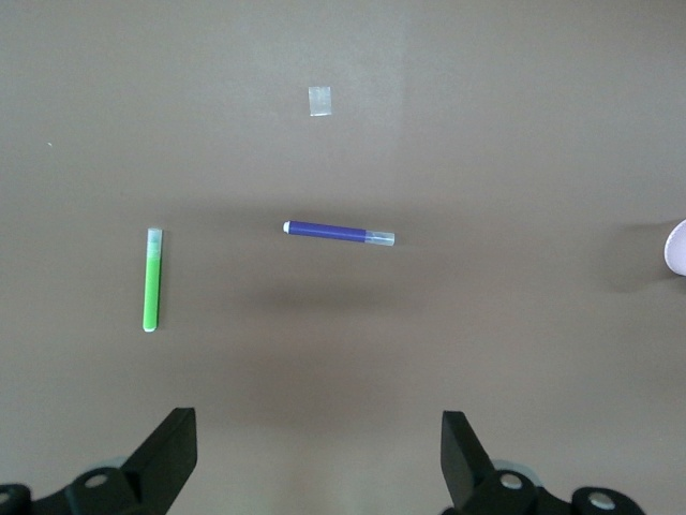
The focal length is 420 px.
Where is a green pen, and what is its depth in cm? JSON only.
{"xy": [153, 258], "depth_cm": 50.0}
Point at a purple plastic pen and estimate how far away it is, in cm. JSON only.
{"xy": [296, 227], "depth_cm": 49.8}
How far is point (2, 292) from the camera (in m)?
0.51
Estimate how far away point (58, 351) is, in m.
0.53
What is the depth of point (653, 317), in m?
0.55
